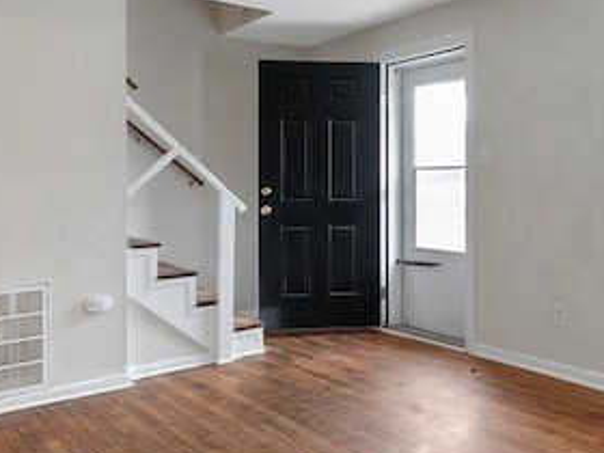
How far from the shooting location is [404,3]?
14.8 ft

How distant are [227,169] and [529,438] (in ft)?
11.8

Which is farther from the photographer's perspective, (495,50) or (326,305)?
(326,305)

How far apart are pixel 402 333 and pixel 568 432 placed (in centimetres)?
227

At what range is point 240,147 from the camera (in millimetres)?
5901

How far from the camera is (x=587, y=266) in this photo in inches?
141

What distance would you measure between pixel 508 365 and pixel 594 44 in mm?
2040

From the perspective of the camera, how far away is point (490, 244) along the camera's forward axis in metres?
4.27

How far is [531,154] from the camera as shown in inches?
153

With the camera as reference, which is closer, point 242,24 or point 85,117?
point 85,117

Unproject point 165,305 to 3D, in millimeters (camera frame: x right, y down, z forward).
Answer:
(-812, 474, 4494)

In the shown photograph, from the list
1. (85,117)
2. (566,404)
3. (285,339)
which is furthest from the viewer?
(285,339)

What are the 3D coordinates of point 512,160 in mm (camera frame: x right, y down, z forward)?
(1320, -409, 4042)

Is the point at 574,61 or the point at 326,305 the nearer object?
the point at 574,61

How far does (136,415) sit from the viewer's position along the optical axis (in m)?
3.72

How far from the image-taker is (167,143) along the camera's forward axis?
4.43 metres

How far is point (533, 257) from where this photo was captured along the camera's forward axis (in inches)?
155

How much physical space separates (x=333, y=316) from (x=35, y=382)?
2170mm

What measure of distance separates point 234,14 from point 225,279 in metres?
2.19

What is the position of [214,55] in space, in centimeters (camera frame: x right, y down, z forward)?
(-70, -143, 572)

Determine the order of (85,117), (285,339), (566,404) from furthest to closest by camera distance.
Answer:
(285,339) → (85,117) → (566,404)

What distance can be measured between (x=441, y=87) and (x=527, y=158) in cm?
127

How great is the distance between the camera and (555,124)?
12.2 feet
